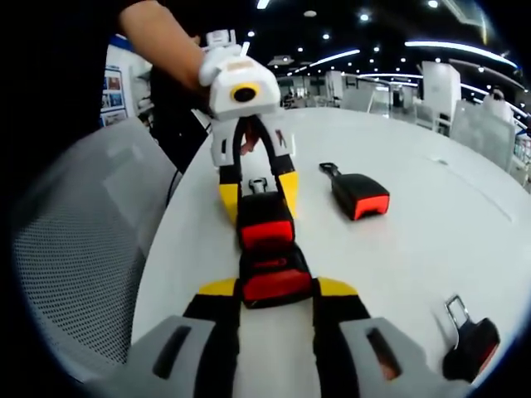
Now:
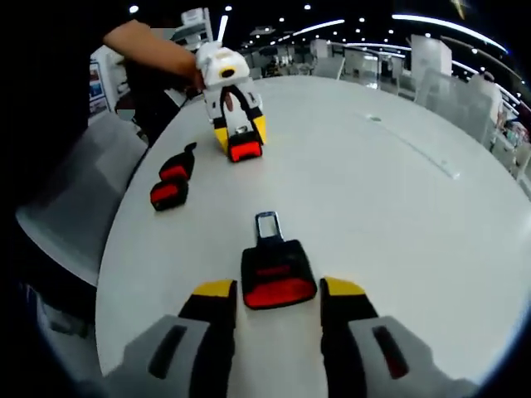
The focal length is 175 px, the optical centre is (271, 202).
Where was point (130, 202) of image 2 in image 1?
[169, 266]
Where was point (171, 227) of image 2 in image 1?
[300, 340]
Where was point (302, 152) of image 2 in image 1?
[419, 206]
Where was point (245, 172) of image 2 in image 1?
[378, 234]
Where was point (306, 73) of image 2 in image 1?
[323, 105]
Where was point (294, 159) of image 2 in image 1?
[418, 215]
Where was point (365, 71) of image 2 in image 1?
[377, 102]
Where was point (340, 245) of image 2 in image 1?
out of view
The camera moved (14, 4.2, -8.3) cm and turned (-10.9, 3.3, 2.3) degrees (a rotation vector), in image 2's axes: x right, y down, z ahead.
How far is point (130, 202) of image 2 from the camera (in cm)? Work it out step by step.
Match in image 1: (169, 266)
Lens distortion: too large to triangulate
Depth by eye ≈ 24.2 cm
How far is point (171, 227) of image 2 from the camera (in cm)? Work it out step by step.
Match in image 1: (300, 340)
Lens distortion: too large to triangulate
Depth by eye ≈ 18.9 cm
